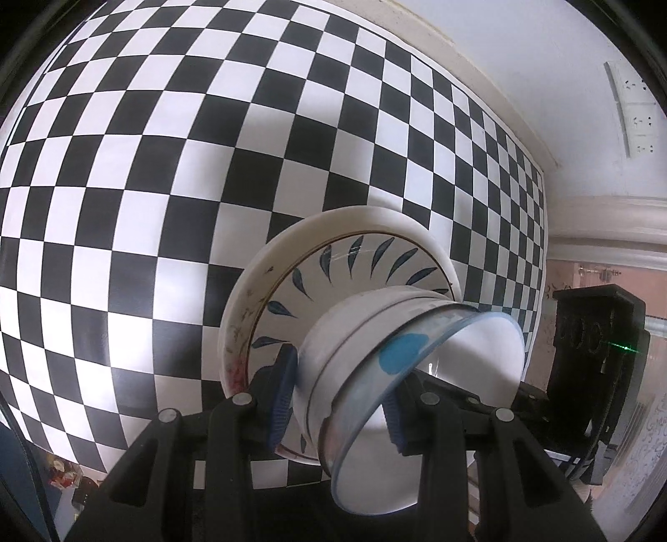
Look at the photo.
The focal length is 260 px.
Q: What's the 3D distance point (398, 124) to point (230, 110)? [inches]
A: 6.1 inches
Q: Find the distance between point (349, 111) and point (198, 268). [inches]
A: 6.9 inches
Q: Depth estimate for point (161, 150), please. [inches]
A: 5.0 inches
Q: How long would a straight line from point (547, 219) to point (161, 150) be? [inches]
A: 27.6 inches
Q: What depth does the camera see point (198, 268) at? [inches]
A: 6.0 inches
